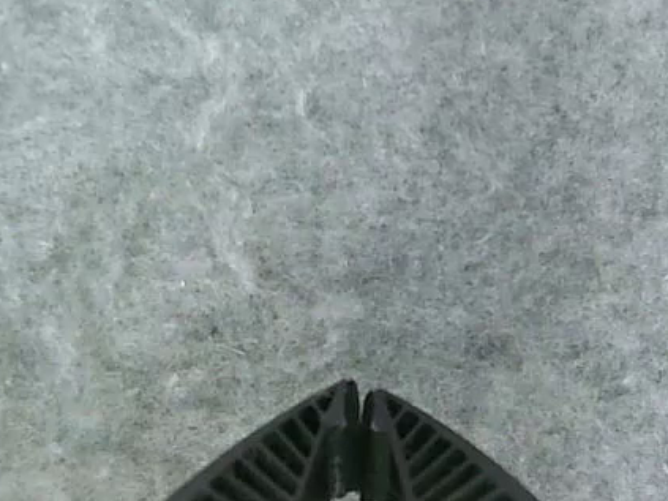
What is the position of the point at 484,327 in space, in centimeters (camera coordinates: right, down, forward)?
(3.7, 1.9, 17.5)

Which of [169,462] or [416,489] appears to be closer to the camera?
[416,489]

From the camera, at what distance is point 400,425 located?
0.120 metres

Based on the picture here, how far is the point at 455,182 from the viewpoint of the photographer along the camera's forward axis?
180 mm

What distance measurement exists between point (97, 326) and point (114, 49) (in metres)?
0.067

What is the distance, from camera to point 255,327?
0.567 ft

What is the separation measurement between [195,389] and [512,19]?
12.2 centimetres

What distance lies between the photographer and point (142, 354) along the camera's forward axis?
0.562ft

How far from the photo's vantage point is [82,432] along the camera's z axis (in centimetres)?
16.8

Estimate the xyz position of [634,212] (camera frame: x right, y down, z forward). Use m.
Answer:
(0.077, -0.010, 0.181)

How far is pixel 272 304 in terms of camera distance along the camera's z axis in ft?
0.570

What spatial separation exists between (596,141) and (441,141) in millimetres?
41

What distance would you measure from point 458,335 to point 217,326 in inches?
2.30

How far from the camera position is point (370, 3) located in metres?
0.185

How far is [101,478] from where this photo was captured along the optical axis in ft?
0.547

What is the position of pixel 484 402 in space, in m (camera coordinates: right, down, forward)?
(0.037, 0.037, 0.173)

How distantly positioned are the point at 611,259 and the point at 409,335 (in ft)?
0.183

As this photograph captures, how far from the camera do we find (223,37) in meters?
0.182

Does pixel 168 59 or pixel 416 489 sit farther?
pixel 168 59

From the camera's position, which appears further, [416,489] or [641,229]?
[641,229]

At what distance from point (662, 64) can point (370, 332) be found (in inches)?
4.12
